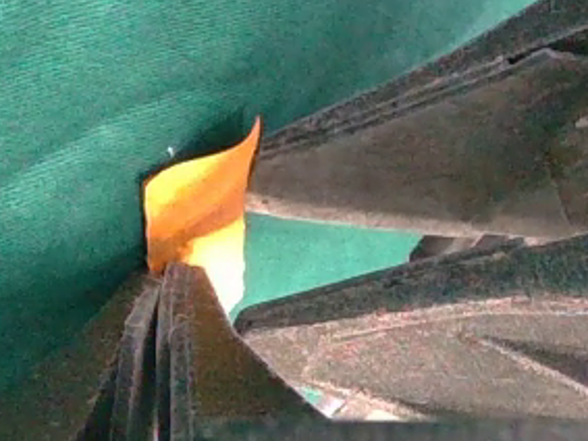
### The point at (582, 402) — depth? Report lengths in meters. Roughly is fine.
0.13

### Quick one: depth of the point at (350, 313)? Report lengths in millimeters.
119

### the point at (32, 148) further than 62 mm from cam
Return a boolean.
true

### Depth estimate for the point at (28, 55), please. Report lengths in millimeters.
90

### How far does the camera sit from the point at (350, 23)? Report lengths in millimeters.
150

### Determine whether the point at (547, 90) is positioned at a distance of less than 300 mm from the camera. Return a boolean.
true

